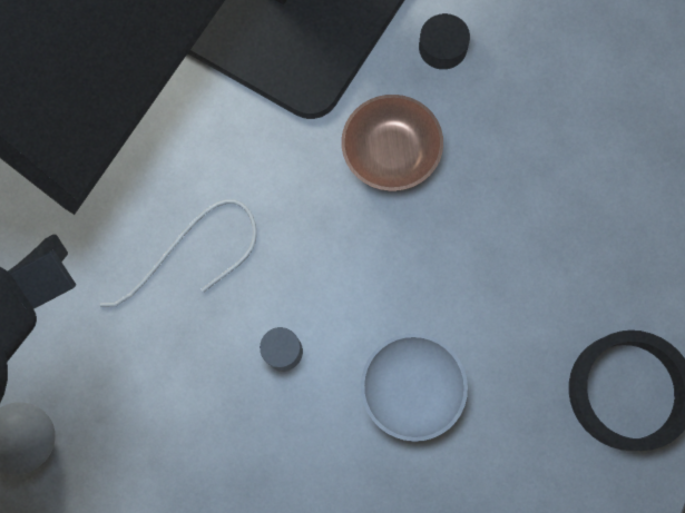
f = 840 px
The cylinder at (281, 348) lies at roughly 67.6 cm from the camera.
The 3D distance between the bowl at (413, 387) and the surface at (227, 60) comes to 33.3 cm.
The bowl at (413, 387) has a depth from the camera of 69.3 cm.
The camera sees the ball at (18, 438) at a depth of 64.4 cm.
